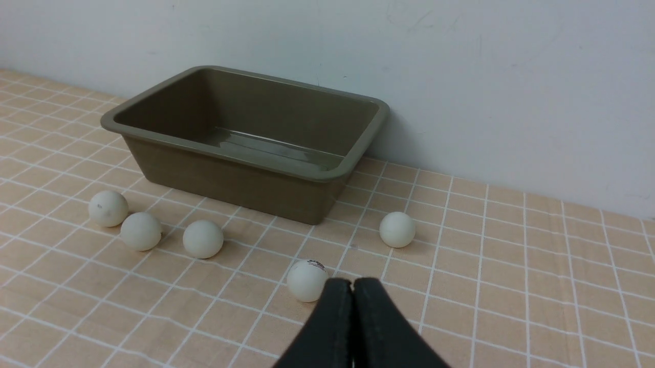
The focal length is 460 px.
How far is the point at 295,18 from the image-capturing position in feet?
2.05

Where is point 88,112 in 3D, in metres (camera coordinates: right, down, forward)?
(-0.402, -0.129, 0.755)

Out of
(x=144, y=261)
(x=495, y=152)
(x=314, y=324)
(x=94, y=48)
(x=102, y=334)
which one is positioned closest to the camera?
(x=314, y=324)

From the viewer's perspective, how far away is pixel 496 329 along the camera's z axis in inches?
17.25

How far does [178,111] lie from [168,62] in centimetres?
13.4

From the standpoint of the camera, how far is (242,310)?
43.6cm

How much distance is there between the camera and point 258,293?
45.4 cm

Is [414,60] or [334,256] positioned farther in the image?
[414,60]

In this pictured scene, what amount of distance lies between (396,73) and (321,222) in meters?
0.23

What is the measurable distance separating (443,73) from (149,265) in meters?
0.42

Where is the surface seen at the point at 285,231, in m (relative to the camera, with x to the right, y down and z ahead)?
(-0.060, 0.045, 0.537)

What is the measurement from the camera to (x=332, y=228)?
547mm

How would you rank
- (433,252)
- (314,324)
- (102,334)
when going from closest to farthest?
(314,324) < (102,334) < (433,252)

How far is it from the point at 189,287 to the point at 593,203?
20.46 inches

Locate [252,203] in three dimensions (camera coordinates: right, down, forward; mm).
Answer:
(-102, 13, 553)

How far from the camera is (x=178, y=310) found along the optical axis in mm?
431

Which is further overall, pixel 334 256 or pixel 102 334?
pixel 334 256

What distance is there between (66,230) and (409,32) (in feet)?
1.52

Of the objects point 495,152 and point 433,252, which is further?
point 495,152

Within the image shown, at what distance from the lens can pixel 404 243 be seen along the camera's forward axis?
1.683 feet

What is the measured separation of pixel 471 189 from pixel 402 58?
0.661 ft

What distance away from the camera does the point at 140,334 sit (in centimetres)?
40.7

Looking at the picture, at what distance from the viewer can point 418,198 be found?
0.61m
